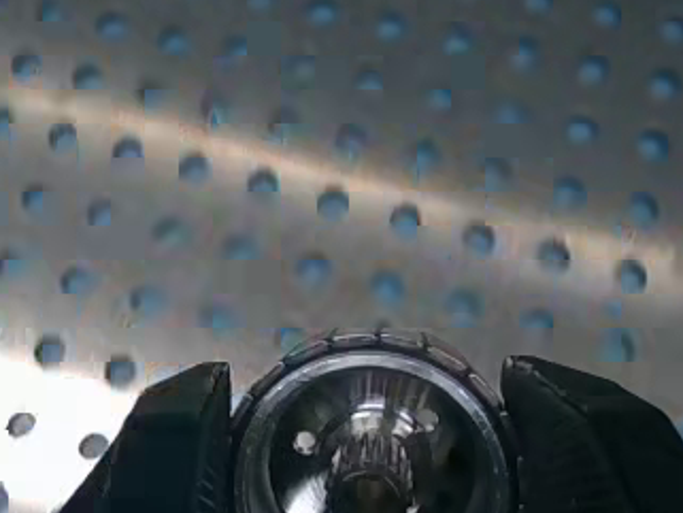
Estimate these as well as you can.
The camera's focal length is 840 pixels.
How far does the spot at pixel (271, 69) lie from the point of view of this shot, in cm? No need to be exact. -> Depth: 21 cm.
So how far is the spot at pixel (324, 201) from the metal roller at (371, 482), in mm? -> 110 mm
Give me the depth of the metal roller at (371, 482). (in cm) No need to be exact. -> About 9 cm from the camera.
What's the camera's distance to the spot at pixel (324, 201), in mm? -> Close to 193 mm.
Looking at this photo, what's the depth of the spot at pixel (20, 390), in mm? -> Around 173 mm.
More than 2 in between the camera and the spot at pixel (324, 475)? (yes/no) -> yes
